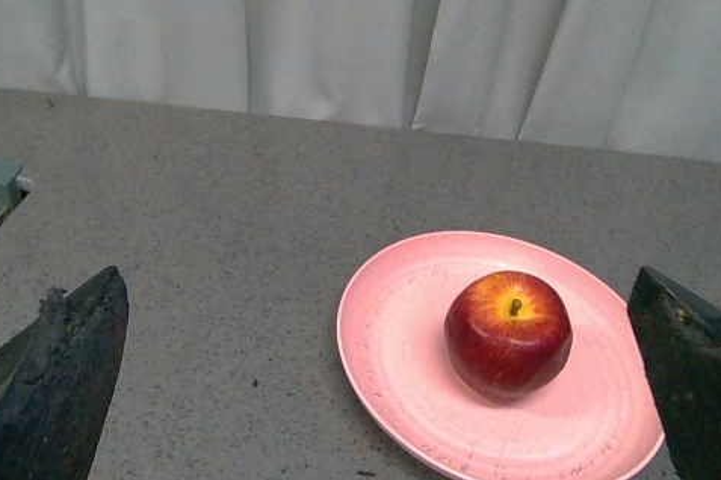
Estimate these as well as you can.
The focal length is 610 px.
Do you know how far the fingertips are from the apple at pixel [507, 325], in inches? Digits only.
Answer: 12.1
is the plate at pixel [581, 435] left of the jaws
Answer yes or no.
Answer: No.
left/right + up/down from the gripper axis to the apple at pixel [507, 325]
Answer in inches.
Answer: right by 4.3, down by 8.0
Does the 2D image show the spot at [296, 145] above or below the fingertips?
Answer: Above.
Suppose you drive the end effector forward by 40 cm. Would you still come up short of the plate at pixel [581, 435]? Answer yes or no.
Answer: No.
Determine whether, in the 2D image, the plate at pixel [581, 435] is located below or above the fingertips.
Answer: Below.
